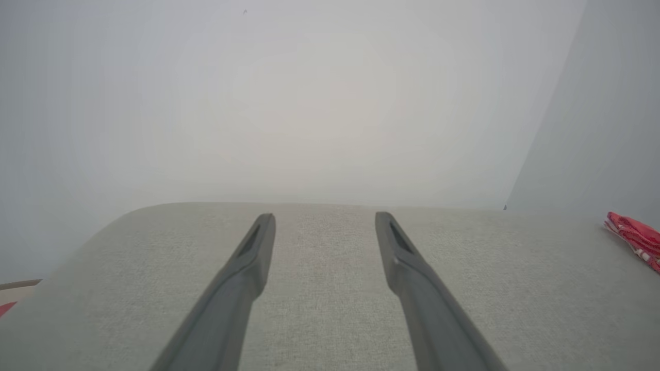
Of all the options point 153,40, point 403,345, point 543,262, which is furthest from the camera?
point 153,40

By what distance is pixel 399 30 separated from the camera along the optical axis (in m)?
0.485

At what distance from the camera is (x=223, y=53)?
0.469 metres

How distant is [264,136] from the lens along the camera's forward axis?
1.771 feet

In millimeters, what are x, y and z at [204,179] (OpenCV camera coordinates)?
(-280, 3, 565)

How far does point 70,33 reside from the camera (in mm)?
428

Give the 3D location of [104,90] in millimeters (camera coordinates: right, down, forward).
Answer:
(-434, -169, 471)

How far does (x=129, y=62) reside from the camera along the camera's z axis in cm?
45.8

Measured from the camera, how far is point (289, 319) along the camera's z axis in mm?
245

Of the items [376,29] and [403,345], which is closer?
[403,345]

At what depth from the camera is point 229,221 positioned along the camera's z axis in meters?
0.385

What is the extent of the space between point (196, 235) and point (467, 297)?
35.2cm

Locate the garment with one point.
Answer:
[637,237]

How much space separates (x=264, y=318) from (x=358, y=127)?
1.368ft

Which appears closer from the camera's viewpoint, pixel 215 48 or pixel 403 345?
pixel 403 345

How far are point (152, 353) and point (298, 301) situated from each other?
134 millimetres

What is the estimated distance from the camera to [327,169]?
23.15 inches

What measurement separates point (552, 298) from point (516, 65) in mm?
491
